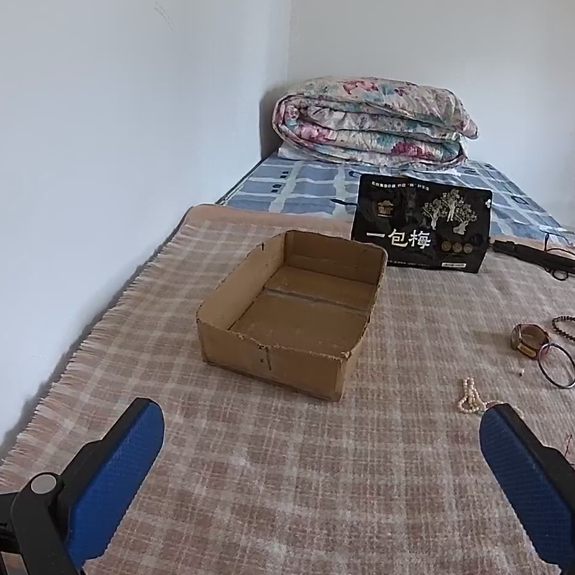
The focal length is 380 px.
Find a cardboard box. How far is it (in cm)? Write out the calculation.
Position in the image: (290, 316)
Endpoints: (221, 282), (365, 327)
Apparent span = sqrt((365 - 221)**2 + (327 - 282)**2) = 151 px
Physical span ~ 18.8 cm
Distance = focal length * physical span / apparent span = 380 * 18.8 / 151 = 47.3 cm
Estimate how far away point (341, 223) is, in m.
0.784
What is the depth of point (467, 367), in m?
0.428
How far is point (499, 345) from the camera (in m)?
0.466
